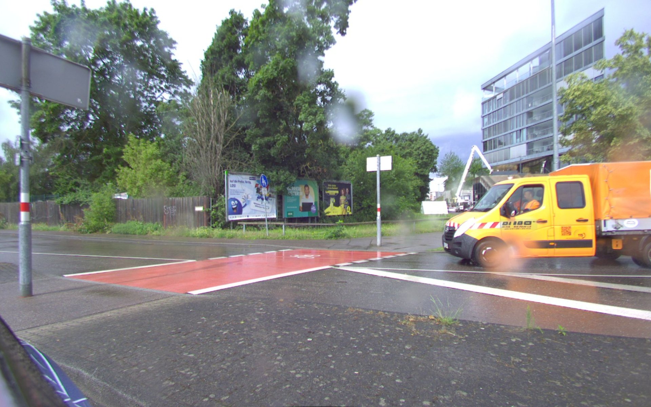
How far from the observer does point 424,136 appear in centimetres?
7210

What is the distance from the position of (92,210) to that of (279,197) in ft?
36.8

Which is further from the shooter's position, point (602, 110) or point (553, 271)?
point (602, 110)

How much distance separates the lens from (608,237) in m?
7.80

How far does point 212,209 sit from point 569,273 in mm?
15432

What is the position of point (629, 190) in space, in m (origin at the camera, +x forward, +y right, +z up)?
(7.88, 7.20, 0.27)

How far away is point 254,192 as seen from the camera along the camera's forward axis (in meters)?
19.7

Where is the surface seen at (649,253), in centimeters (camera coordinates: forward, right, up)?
(854, 830, -125)

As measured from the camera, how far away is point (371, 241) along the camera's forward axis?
1480cm

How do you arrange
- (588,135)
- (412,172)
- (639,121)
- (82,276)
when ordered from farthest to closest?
(412,172)
(588,135)
(639,121)
(82,276)

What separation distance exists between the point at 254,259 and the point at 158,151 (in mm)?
10797

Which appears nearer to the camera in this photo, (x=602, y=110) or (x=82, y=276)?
(x=82, y=276)

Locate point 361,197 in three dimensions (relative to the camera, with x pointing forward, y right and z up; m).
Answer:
(28.14, 3.45, 0.41)

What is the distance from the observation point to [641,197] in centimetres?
766

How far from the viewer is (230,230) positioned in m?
16.6

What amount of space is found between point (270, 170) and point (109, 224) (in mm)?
10334

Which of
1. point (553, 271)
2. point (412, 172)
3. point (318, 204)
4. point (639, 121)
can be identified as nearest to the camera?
point (553, 271)

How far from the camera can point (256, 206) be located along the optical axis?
19846mm

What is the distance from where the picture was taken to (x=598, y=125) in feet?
50.7

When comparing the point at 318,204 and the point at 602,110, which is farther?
the point at 318,204

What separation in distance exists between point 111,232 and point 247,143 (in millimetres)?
9690

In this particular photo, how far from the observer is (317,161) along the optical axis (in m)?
20.3

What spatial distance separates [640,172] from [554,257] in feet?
8.52
